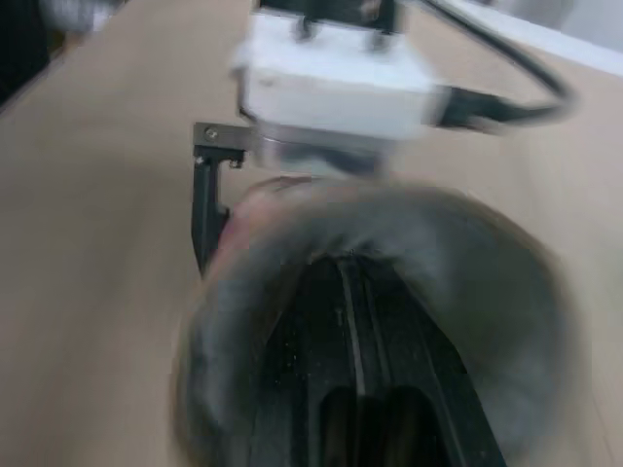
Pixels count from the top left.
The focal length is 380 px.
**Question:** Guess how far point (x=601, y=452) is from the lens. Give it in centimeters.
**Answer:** 20.3 cm

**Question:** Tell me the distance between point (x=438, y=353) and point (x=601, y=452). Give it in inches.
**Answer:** 8.4 in

